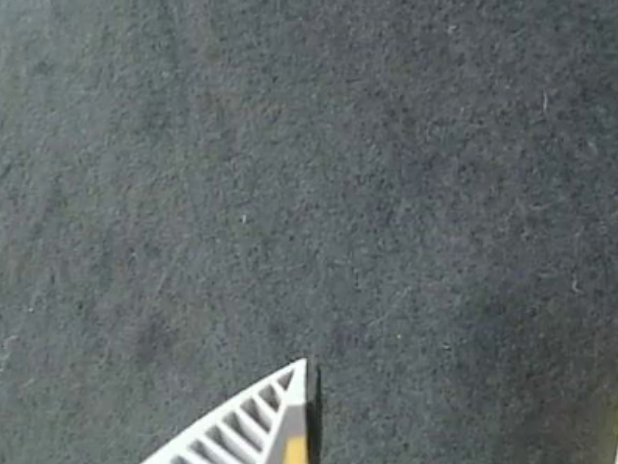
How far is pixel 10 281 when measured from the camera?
223 millimetres

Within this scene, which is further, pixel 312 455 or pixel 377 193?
pixel 377 193

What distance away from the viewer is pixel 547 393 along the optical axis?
143 mm

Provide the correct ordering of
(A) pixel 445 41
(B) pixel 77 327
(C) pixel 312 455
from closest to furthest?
(C) pixel 312 455 → (A) pixel 445 41 → (B) pixel 77 327

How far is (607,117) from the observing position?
0.154 meters

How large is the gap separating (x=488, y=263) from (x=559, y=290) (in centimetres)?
1.7

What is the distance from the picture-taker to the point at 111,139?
0.220m

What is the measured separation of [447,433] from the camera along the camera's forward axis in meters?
0.150

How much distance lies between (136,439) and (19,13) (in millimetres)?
156

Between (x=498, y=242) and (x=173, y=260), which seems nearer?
(x=498, y=242)

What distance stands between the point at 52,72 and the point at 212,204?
85 mm

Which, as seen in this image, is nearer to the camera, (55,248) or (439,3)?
(439,3)

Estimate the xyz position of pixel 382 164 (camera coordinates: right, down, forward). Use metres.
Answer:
(0.018, -0.017, 0.175)

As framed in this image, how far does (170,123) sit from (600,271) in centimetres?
12.7

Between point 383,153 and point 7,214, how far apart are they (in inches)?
5.02

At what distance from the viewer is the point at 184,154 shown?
20.5 cm

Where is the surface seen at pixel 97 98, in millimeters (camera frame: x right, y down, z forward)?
(-65, -41, 227)

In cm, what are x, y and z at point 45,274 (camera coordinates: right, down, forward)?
(-7.8, 1.3, 21.7)

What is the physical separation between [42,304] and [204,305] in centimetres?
5.8

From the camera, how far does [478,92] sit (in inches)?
6.65

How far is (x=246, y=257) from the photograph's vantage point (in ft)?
0.609

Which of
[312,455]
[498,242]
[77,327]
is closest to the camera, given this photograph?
[312,455]

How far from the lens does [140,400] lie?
189 mm
